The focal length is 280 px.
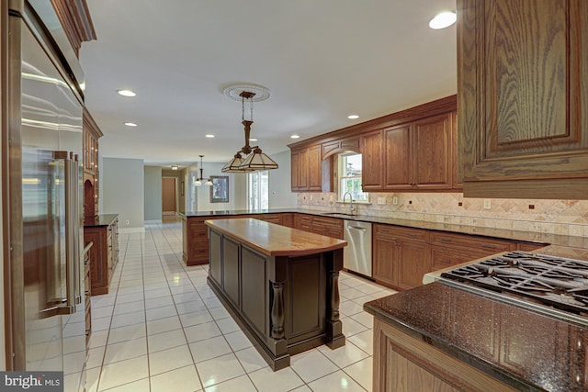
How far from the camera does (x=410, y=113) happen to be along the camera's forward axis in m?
3.66

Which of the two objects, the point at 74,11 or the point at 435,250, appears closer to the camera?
the point at 74,11

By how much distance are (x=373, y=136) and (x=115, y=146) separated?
5755 millimetres

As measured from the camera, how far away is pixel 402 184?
385cm

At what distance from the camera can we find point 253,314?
8.05 ft

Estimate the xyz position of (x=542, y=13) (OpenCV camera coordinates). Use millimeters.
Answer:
(701, -516, 783)

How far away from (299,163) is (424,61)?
4030 millimetres

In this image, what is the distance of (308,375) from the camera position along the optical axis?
1.99 meters

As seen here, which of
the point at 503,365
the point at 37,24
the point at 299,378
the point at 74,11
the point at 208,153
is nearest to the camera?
the point at 503,365

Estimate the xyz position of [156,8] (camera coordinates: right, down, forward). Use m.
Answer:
(-0.81, -1.11, 1.64)

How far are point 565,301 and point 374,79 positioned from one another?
2.30 m

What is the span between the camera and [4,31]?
0.75 meters

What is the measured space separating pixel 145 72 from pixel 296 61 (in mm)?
1354

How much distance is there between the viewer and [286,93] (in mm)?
3059

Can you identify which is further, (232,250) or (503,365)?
(232,250)

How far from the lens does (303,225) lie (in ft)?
18.0

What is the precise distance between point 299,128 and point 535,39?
4.15m

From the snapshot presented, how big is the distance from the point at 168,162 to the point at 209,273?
7.47 meters

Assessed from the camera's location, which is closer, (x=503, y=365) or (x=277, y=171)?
(x=503, y=365)

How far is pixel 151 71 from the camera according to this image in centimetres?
246

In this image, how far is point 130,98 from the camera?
10.5 feet

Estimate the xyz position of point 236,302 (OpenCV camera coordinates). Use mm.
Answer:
(-589, 1093, 2846)

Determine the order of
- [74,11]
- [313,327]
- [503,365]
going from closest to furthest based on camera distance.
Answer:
[503,365]
[74,11]
[313,327]
